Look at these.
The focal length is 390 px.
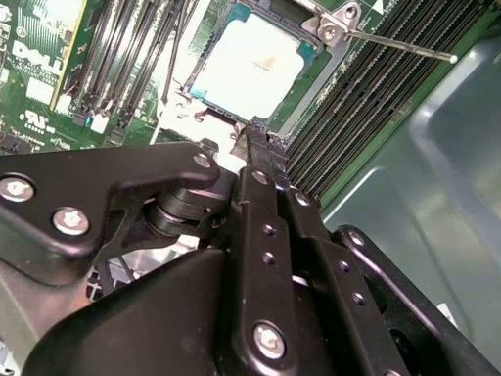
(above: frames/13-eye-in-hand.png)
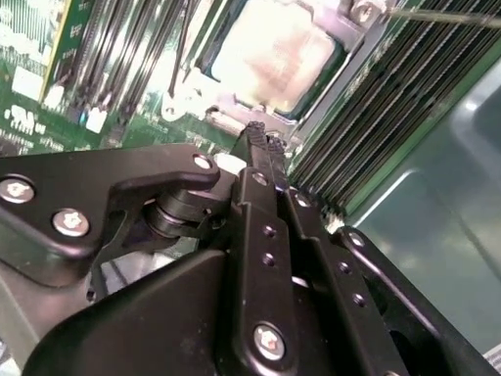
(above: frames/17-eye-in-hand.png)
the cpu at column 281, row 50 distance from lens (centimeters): 16.6
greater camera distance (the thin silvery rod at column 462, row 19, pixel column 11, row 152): pixel column 11, row 152
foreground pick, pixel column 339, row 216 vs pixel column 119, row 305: pixel column 119, row 305
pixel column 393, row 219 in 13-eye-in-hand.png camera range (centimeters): 20.2
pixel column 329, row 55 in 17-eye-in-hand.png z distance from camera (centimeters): 16.9
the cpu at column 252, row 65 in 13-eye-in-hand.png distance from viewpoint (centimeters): 19.1
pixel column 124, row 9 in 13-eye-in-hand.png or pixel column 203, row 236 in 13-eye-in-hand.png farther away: pixel column 124, row 9 in 13-eye-in-hand.png
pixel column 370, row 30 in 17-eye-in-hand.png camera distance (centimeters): 16.8
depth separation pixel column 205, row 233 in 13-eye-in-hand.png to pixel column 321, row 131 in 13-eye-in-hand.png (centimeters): 10.8
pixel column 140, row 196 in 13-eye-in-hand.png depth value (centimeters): 9.6
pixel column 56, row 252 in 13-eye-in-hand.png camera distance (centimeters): 6.3
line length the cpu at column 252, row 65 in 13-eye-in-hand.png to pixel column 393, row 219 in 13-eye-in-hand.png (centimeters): 10.6
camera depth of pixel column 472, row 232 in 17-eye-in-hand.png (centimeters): 15.9
